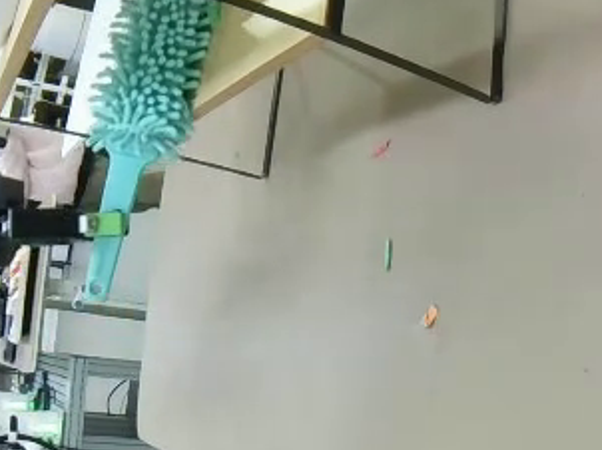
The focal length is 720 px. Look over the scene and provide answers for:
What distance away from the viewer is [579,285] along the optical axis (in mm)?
441

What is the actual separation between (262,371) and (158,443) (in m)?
0.36

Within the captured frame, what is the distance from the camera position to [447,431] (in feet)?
1.71

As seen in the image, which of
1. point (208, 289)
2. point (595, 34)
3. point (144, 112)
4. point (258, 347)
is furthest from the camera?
point (208, 289)

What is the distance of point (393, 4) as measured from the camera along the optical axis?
70.5 cm

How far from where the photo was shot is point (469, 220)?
0.55 meters

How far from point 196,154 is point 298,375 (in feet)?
1.66

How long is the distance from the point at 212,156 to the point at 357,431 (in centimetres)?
55.4

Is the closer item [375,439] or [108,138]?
[375,439]

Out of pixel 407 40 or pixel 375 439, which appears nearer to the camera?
pixel 375 439

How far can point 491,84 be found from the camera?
553 mm

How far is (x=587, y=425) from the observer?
41.0 cm

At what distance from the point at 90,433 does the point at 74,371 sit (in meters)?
0.29

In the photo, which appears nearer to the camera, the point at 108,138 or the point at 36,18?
the point at 36,18

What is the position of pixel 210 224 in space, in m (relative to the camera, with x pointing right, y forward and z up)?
(-0.129, 1.018, 0.003)

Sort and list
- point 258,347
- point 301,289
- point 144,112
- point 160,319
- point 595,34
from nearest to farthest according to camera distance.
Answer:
point 595,34 → point 144,112 → point 301,289 → point 258,347 → point 160,319

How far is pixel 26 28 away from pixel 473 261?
378 millimetres

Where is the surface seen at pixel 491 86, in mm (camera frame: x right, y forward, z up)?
(148, 552, 113)

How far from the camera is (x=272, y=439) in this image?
754mm

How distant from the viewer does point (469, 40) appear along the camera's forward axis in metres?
0.59

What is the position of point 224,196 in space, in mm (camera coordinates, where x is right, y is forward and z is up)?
(-107, 996, 41)

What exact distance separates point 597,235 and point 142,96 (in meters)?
0.43

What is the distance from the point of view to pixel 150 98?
662 millimetres
